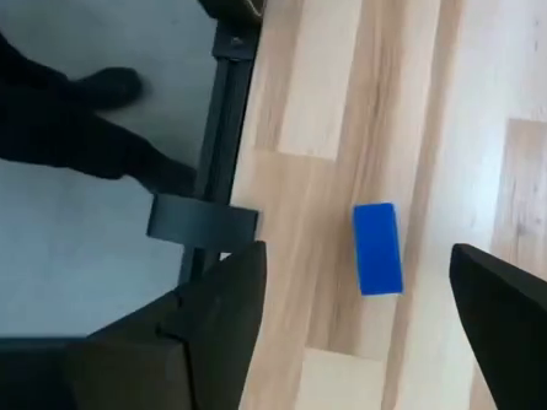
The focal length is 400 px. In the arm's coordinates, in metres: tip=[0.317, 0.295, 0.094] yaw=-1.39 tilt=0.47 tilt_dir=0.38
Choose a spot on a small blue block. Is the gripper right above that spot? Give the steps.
Small blue block: at (377, 249)
Going straight down, the gripper lands at: (361, 251)
Error right in the picture: about 0.005 m
Error up in the picture: about 0.001 m
Picture right, in the arm's axes = (cos(yaw), sin(yaw)) = (cos(-1.39), sin(-1.39)) = (0.180, -0.984)
Picture up, in the arm's axes = (-sin(yaw), cos(yaw)) = (0.984, 0.180)
Move = error right * picture right + error up * picture up = 0.005 * (0.180, -0.984) + 0.001 * (0.984, 0.180) = (0.002, -0.005) m
Target = tip + move = (0.317, 0.295) + (0.002, -0.005) = (0.319, 0.290) m
Length of the move = sqrt(0.002^2 + (-0.005)^2) = 0.005 m
Lined up (within 0.02 m)? 0.005 < 0.02, so yes
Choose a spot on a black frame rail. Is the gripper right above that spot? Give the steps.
Black frame rail: at (224, 152)
Going straight down, the gripper lands at: (361, 251)
Error right in the picture: about -0.076 m
Error up in the picture: about 0.051 m
Picture right, in the arm's axes = (cos(yaw), sin(yaw)) = (cos(-1.39), sin(-1.39)) = (0.180, -0.984)
Picture up, in the arm's axes = (-sin(yaw), cos(yaw)) = (0.984, 0.180)
Move = error right * picture right + error up * picture up = -0.076 * (0.180, -0.984) + 0.051 * (0.984, 0.180) = (0.037, 0.084) m
Target = tip + move = (0.317, 0.295) + (0.037, 0.084) = (0.354, 0.379) m
Length of the move = sqrt(0.037^2 + 0.084^2) = 0.092 m
Lined up (within 0.02 m)? 0.092 >= 0.02, so no
